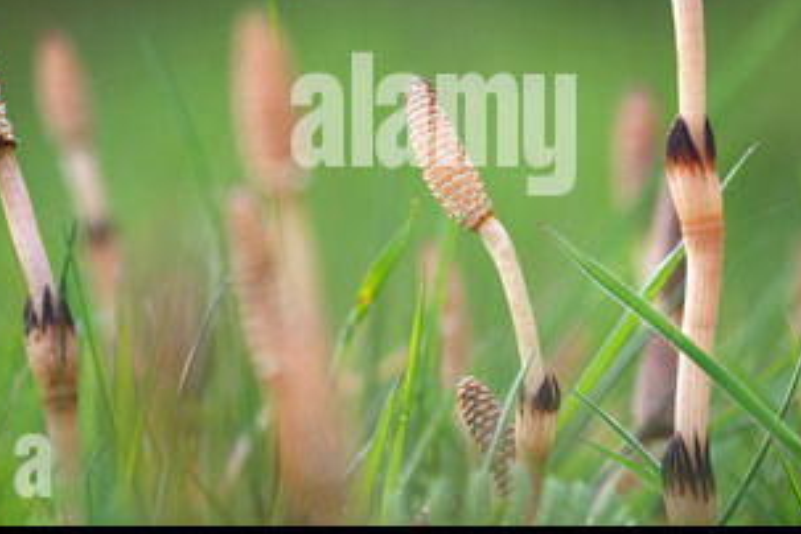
Question: At what distance from the camera does the green grass blade at pixel x=630, y=323 appear in mm?
Answer: about 361 mm

